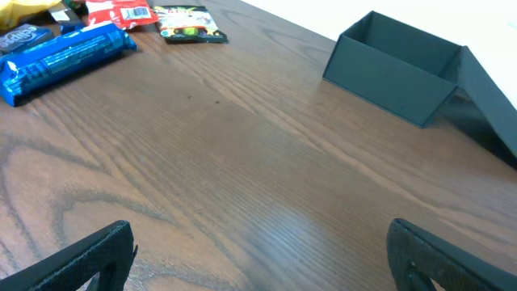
The end effector reaches the blue wrapper at pixel <35, 68> with its fingertips after moving 10in to the left, 1in up and 9in forward.
